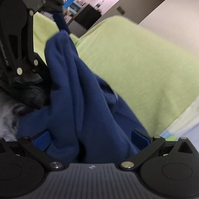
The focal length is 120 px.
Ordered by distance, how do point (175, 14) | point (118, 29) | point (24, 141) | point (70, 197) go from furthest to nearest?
point (175, 14) > point (118, 29) > point (24, 141) > point (70, 197)

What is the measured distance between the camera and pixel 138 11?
1592 mm

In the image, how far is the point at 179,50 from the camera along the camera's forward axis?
0.21m

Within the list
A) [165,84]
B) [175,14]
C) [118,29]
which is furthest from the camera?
[175,14]

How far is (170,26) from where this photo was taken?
64.4 cm

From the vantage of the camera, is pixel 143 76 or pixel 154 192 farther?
pixel 143 76

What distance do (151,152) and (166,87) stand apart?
0.16 meters

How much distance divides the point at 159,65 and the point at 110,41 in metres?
0.21

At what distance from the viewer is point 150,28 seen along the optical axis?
766mm

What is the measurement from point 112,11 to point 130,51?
5.619ft

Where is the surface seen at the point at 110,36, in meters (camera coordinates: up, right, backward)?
(0.227, 0.043, -0.395)

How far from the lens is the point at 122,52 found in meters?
0.31

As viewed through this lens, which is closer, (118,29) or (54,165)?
(54,165)

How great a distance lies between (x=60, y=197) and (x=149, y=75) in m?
0.24

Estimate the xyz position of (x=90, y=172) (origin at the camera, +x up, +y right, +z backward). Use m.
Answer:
(-0.035, -0.004, -0.051)

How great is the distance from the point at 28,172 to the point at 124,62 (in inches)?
11.26

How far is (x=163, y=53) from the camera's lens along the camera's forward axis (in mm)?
231

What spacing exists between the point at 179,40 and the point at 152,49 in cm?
55.7

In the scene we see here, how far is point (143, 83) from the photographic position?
0.22m

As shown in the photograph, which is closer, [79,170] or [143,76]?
[79,170]

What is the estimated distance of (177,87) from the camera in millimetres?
179

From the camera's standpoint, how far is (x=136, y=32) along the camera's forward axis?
1.084ft

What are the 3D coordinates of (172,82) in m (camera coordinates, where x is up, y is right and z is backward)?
(0.031, 0.131, -0.188)
